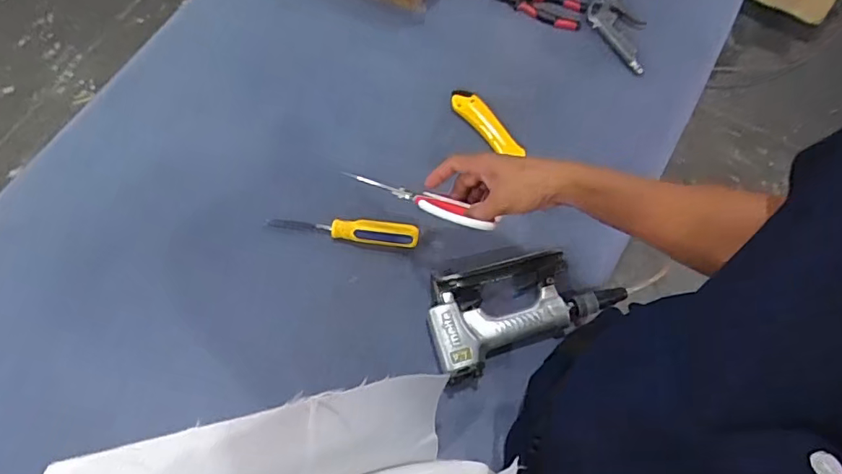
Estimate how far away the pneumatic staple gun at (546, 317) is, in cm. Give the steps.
Opposite edges: (433, 347), (627, 290)
Real size parallel to the image plane ≈ 25.4 cm
Apparent size = √((627 - 433)² + (347 - 290)²) = 202 px
Focal length ≈ 520 px
Distance from the camera = focal length · real size / apparent size = 520 · 25.4 / 202 = 65.4 cm
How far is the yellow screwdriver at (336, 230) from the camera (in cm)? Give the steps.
Opposite edges: (269, 222), (419, 237)
Real size parallel to the image plane ≈ 20.0 cm
Apparent size = √((419 - 269)² + (237 - 222)²) = 151 px
Distance from the camera = focal length · real size / apparent size = 520 · 20.0 / 151 = 68.9 cm
